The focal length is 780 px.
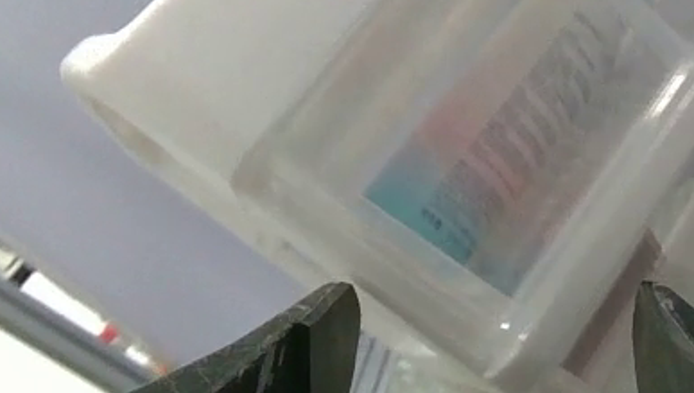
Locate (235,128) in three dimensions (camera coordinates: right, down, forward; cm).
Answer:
(-1.9, -1.2, 15.0)

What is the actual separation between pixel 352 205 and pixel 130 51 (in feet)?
0.16

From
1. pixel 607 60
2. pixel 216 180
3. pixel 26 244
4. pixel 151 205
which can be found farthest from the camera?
pixel 26 244

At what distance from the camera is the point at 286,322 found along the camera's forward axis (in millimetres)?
121

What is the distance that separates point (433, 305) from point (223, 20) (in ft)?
0.22

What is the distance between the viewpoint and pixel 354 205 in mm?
150

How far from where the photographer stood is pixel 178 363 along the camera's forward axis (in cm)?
81.8

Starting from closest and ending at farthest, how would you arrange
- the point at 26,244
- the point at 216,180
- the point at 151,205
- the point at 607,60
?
the point at 216,180, the point at 607,60, the point at 151,205, the point at 26,244

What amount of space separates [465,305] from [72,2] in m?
0.55

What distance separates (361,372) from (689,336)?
1.874ft

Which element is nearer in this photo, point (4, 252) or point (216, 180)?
point (216, 180)

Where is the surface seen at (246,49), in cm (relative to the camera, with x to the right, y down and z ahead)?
(-1.8, -2.7, 15.2)

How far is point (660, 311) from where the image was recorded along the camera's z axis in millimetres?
113

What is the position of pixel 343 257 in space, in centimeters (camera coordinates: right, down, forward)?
(0.0, 1.1, 15.0)

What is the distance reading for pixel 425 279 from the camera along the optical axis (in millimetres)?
148

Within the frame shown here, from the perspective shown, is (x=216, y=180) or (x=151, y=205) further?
(x=151, y=205)

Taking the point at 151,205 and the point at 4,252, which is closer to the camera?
the point at 151,205

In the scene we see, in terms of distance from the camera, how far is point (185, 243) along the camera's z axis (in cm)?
71.1

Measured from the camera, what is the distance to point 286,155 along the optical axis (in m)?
0.15

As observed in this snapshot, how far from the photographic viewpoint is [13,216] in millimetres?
766

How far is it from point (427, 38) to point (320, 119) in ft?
0.09

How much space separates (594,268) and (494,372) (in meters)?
0.03

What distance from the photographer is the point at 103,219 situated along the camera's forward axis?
730 millimetres
